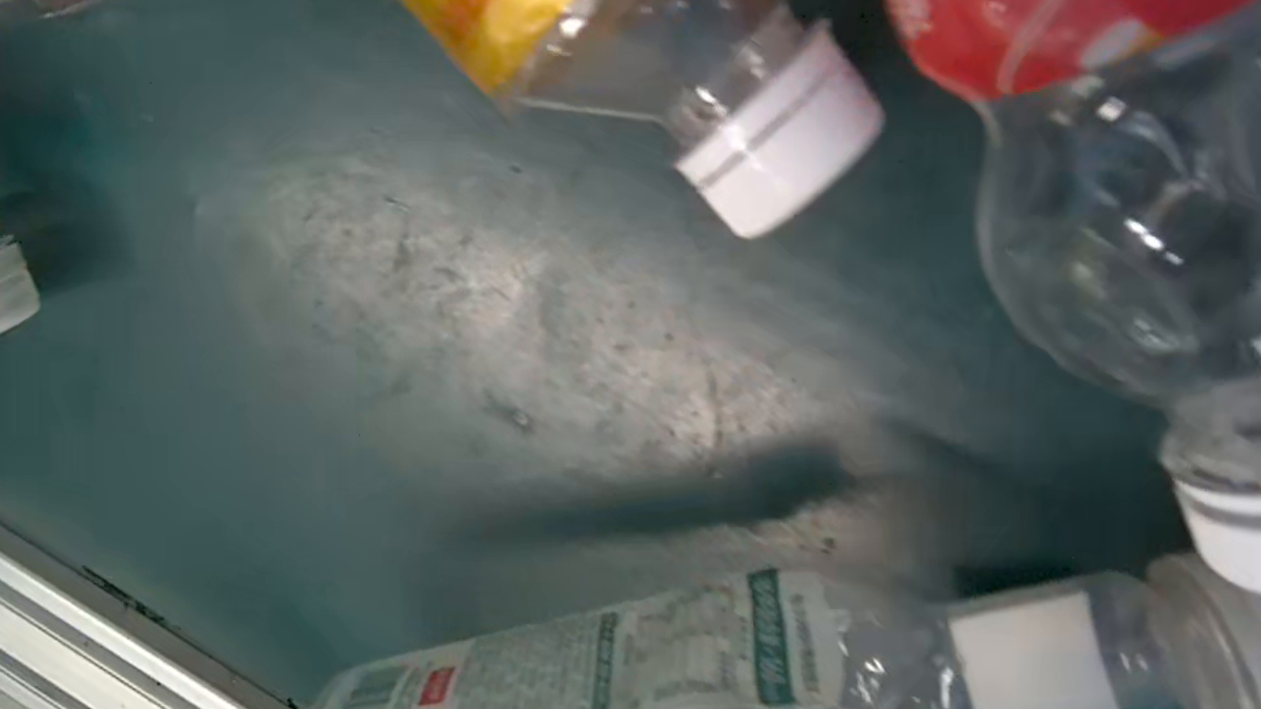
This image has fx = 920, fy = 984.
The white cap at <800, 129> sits 14 cm from the camera.
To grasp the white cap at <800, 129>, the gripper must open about 2 cm.
